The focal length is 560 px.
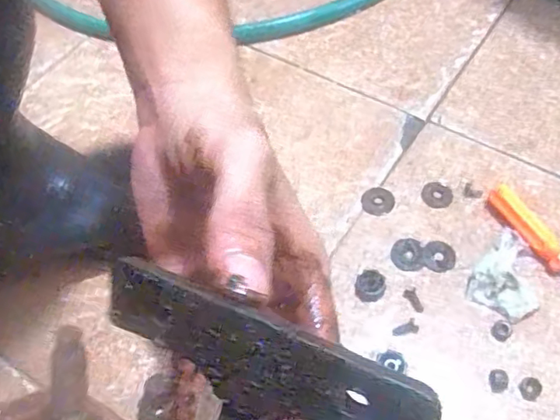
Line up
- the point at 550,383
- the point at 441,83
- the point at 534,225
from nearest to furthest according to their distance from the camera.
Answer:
1. the point at 550,383
2. the point at 534,225
3. the point at 441,83

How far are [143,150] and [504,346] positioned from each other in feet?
1.070

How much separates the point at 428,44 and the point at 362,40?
2.87 inches

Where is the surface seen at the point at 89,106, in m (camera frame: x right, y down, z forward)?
(-0.207, -0.112, 0.604)

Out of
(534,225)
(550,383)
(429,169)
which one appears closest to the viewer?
(550,383)

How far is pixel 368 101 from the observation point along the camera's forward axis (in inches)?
22.86

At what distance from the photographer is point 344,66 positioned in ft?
1.978

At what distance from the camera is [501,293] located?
0.443 meters

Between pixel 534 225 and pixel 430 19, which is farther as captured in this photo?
pixel 430 19

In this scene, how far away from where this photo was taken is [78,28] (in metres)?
0.669

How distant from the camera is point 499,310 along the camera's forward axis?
1.455ft

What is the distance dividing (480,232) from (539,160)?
10.2 cm

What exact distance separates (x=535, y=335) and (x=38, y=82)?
56.2 cm

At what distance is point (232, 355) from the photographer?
15.3 centimetres

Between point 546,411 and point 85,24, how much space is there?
0.622 metres

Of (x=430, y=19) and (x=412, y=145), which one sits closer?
(x=412, y=145)

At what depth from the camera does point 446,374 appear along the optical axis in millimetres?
425

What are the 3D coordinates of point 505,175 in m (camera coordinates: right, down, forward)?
(0.209, -0.032, 0.517)

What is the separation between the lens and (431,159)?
20.87 inches

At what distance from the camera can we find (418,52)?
60.7cm

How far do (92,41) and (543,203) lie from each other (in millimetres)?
518

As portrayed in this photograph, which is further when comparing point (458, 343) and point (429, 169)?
point (429, 169)

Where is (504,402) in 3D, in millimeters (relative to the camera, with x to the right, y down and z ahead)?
(164, 141, 408)
